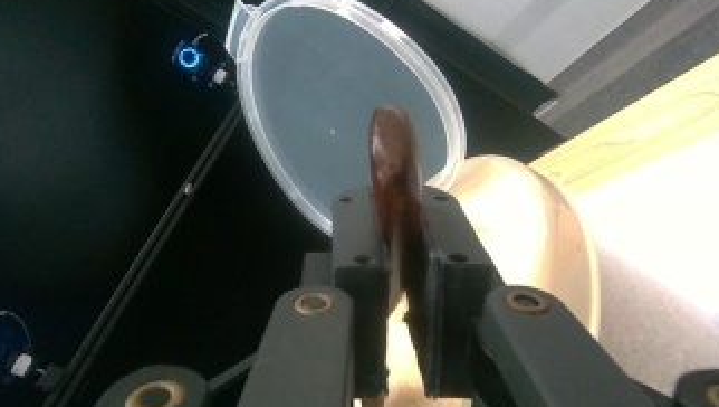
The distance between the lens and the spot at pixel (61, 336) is 106.7 centimetres.
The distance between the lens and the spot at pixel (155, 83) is 136.2 centimetres.
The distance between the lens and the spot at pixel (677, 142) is 36.2 centimetres.
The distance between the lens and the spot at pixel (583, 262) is 15.7 centimetres.
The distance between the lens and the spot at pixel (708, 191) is 29.2 centimetres.
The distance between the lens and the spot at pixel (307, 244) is 139.1 centimetres.
